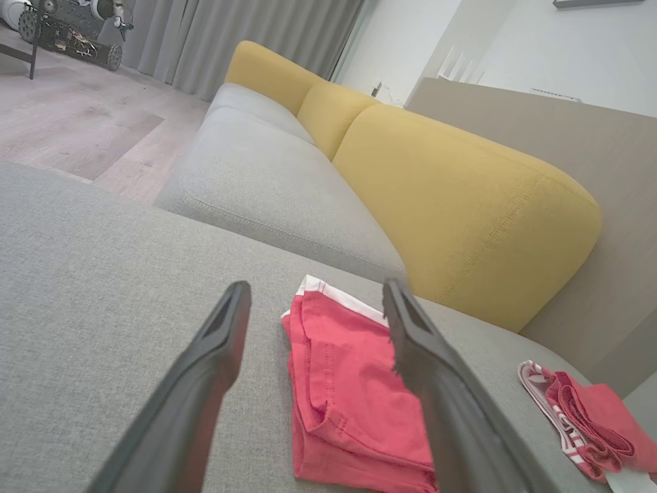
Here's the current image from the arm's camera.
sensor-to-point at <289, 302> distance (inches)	14.0
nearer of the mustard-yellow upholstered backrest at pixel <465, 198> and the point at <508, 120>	mustard-yellow upholstered backrest at pixel <465, 198>
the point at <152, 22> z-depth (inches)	118.9
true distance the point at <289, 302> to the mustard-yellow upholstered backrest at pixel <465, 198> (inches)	23.1
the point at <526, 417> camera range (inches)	15.0
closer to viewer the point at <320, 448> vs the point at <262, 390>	point at <320, 448>
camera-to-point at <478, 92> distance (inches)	54.9
